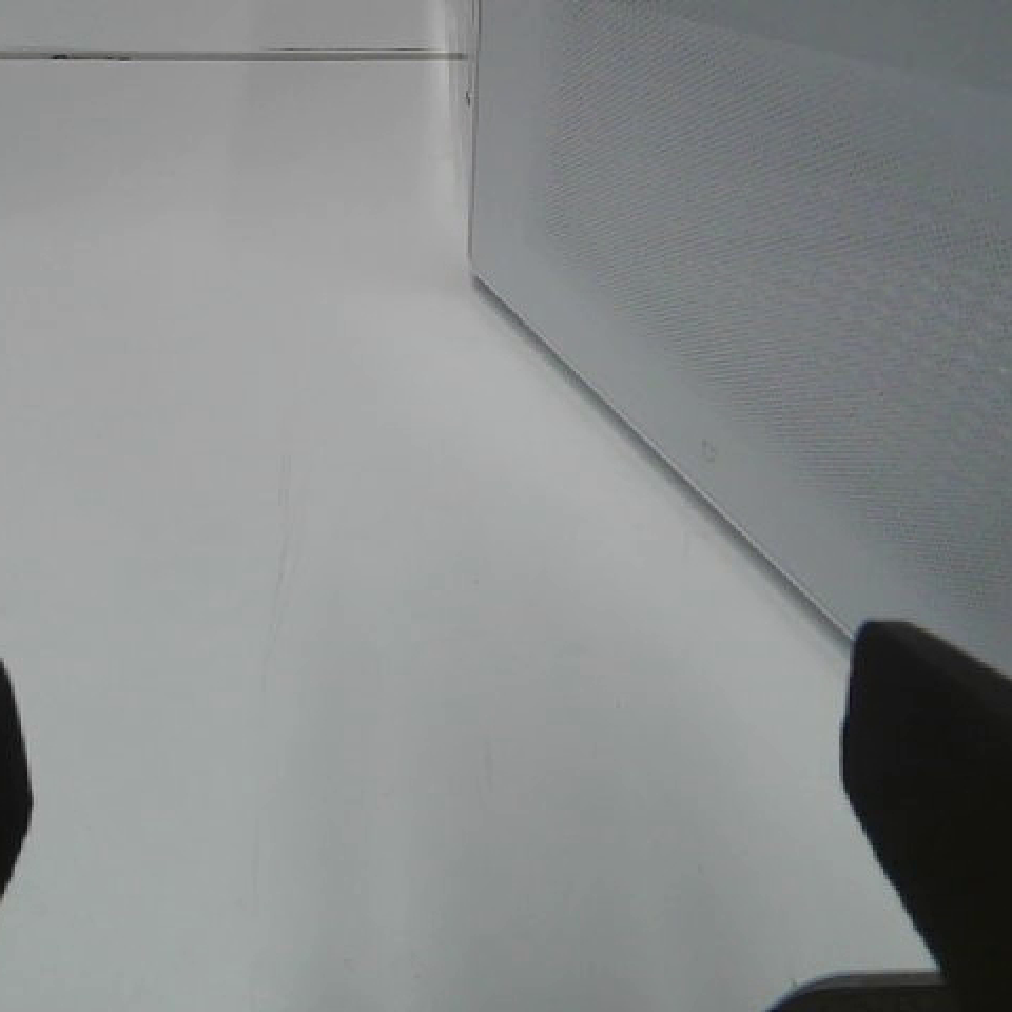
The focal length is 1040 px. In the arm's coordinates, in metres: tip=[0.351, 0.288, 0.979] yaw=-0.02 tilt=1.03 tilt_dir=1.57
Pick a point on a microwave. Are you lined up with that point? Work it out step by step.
Microwave: pixel (783, 319)
Spot straight below the gripper: below the picture
Error right in the picture ≈ 0.120 m
Error up in the picture ≈ 0.212 m
Picture right, in the arm's axes = (cos(yaw), sin(yaw)) = (cos(-0.02), sin(-0.02)) = (1.000, -0.020)
Picture up, in the arm's axes = (-sin(yaw), cos(yaw)) = (0.020, 1.000)
Move = error right × picture right + error up × picture up = 0.120 × (1.000, -0.020) + 0.212 × (0.020, 1.000) = (0.124, 0.210) m
Goal = tip + move = (0.351, 0.288) + (0.124, 0.210) = (0.475, 0.498) m
Length of the move = √(0.124² + 0.210²) = 0.244 m
Lined up (within 0.02 m)? 0.244 ≥ 0.02, so no
